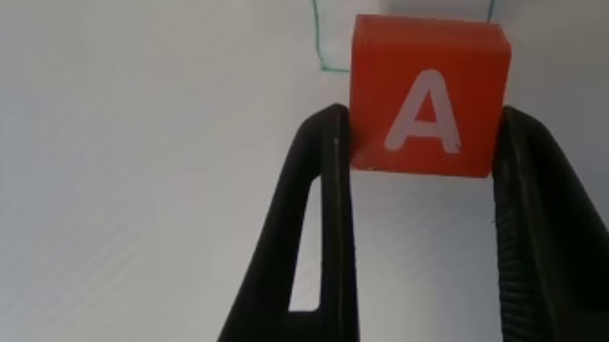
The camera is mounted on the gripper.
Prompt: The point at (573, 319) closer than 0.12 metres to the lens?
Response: yep

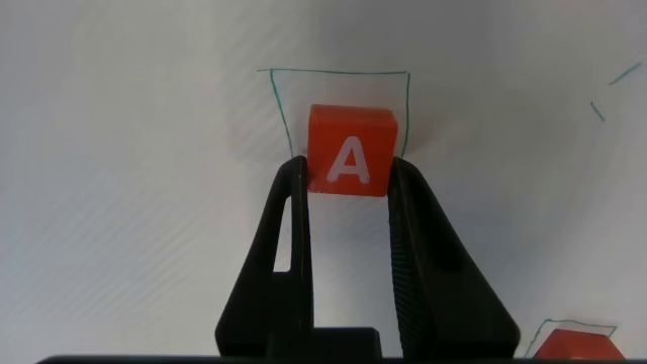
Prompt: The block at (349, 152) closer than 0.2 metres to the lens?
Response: yep

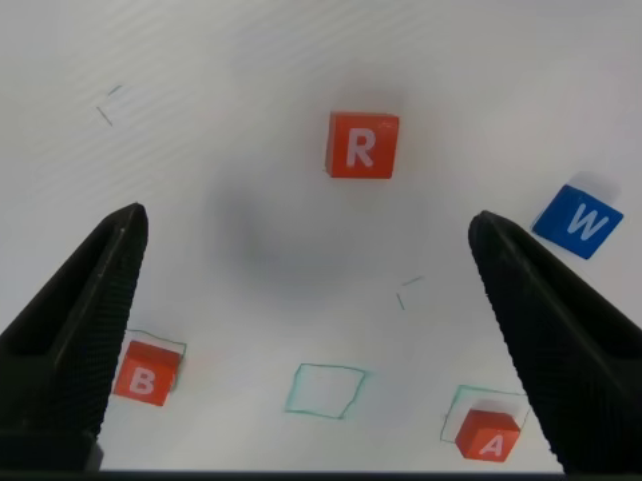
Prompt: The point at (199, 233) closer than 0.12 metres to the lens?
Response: nope

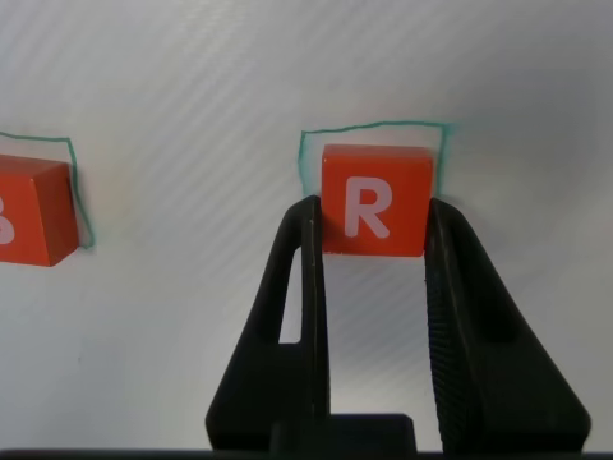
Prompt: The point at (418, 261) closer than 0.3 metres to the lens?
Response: yep

